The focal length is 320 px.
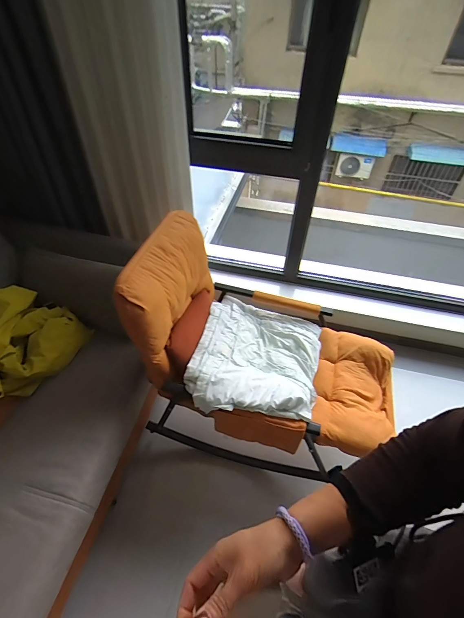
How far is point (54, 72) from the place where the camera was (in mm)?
1064

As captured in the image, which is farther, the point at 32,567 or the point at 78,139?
the point at 78,139

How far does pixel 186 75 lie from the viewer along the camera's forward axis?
106.4 centimetres

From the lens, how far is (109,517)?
1.175 m

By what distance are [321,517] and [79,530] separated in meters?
0.888

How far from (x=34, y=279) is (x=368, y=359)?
4.612ft

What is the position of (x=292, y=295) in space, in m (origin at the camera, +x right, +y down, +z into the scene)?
(0.358, -0.078, 1.853)

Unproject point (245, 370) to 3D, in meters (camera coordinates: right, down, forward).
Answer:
(0.049, 0.218, 1.122)

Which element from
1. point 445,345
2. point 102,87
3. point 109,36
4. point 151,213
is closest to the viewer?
point 109,36

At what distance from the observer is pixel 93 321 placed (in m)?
1.280

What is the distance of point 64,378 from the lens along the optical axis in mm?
1151

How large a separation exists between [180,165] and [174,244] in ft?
1.420

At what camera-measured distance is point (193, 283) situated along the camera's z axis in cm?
117.0

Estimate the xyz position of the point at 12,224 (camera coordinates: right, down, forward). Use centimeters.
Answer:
(-87.4, -33.7, 125.6)

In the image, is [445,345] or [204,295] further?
[445,345]

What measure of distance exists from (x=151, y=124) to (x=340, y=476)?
124.3 centimetres

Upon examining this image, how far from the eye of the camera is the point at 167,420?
4.492 ft

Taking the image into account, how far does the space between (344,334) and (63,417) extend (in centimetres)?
109.7

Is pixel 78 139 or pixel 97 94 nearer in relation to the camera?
pixel 97 94

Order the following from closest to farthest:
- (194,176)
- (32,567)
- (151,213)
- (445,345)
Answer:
(32,567) → (151,213) → (445,345) → (194,176)

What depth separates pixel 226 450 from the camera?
1348 millimetres

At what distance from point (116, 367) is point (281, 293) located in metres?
1.035

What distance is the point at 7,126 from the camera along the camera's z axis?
117.6 centimetres
